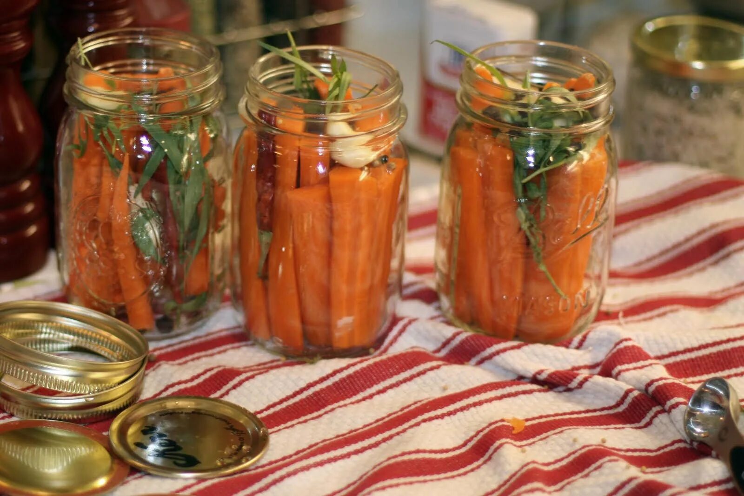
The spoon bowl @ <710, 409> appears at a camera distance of 59.5 cm.
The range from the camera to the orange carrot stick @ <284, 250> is 62.9 cm.
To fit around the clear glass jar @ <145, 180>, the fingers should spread 7.7 cm.
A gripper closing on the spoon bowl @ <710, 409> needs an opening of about 2.7 cm.
